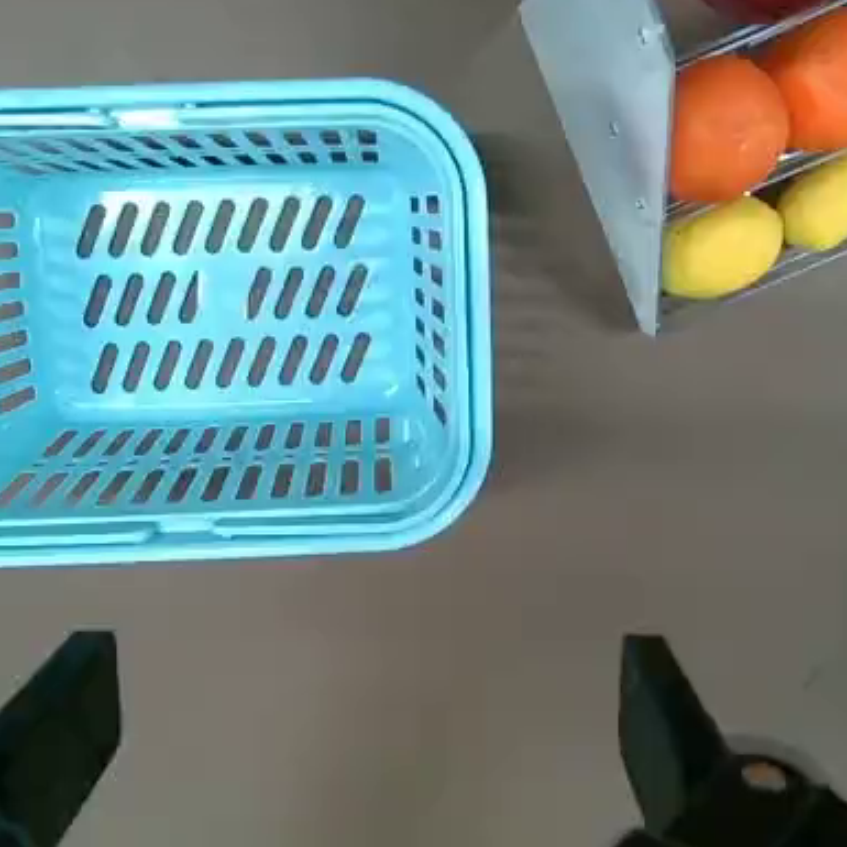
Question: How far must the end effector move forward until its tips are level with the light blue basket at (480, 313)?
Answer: about 27.2 cm

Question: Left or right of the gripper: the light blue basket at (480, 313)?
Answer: right

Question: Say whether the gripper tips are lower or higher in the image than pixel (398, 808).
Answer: higher

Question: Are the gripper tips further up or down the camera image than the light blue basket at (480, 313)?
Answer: down

